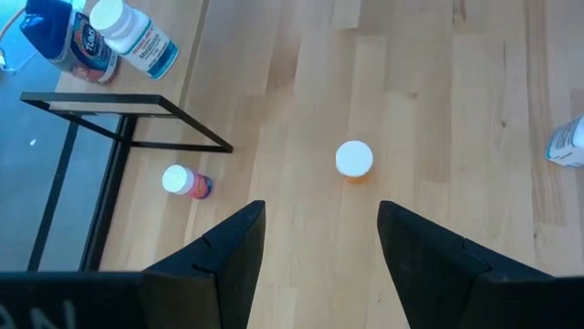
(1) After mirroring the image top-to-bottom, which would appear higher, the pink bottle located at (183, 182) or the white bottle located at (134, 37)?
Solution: the pink bottle
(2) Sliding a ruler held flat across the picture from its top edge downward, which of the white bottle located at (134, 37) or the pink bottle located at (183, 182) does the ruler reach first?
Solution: the white bottle
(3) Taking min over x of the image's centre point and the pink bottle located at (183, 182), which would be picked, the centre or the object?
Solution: the object
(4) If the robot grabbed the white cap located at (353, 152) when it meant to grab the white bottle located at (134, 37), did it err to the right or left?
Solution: right
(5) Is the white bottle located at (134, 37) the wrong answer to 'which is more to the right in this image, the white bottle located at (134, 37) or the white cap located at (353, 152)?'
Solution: yes
